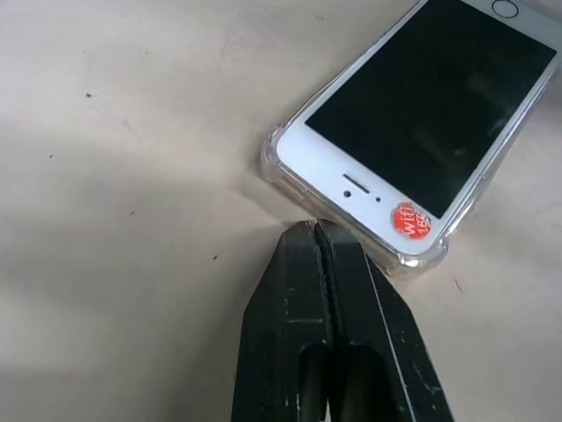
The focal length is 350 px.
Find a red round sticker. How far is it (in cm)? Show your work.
Location: (410, 223)
Edge pixels: (394, 209), (426, 235)
Apparent size = sqrt((426 - 394)^2 + (235 - 209)^2) = 41 px
True size: about 1.1 cm
Depth = focal length * true size / apparent size = 350 * 1.1 / 41 = 9.4 cm
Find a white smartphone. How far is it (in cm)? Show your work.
Location: (399, 140)
Edge pixels: (363, 54), (499, 154)
Apparent size = sqrt((499 - 363)^2 + (154 - 54)^2) = 169 px
True size: about 5.8 cm
Depth = focal length * true size / apparent size = 350 * 5.8 / 169 = 12.0 cm
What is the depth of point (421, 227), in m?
0.10
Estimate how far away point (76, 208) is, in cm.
9.6
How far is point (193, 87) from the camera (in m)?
0.12
